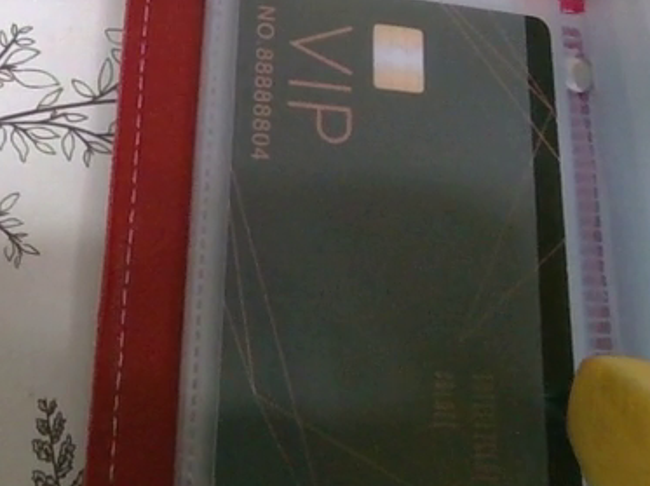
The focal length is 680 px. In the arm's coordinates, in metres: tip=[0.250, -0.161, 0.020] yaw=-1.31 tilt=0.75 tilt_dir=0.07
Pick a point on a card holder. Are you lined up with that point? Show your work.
Card holder: pixel (129, 249)
Going straight down, the gripper lands at: (238, 392)
Offset right in the image ≈ -0.015 m
Offset up in the image ≈ 0.020 m
Image right, in the arm's axes = (cos(yaw), sin(yaw)) = (cos(-1.31), sin(-1.31)) = (0.258, -0.966)
Image up, in the arm's axes = (-sin(yaw), cos(yaw)) = (0.966, 0.258)
Move = offset right × image right + offset up × image up = -0.015 × (0.258, -0.966) + 0.020 × (0.966, 0.258) = (0.015, 0.020) m
Goal = tip + move = (0.250, -0.161) + (0.015, 0.020) = (0.265, -0.141) m
Length of the move = √(0.015² + 0.020²) = 0.025 m
Lined up (within 0.02 m)? 0.025 ≥ 0.02, so no
